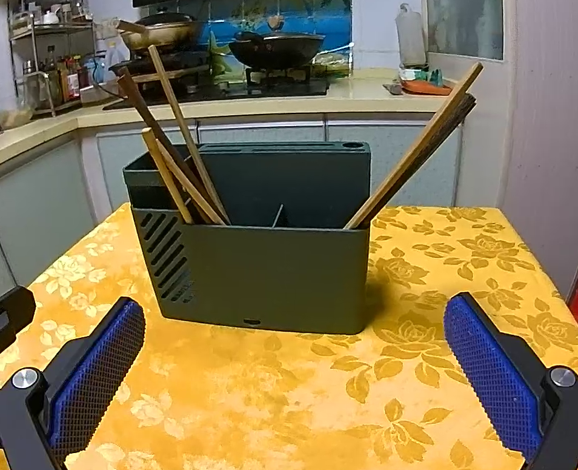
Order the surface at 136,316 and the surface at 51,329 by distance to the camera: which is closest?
the surface at 136,316
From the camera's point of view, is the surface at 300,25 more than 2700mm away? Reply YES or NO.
NO
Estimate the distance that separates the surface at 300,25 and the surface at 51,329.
approx. 1381mm
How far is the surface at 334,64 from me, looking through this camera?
approx. 1377mm
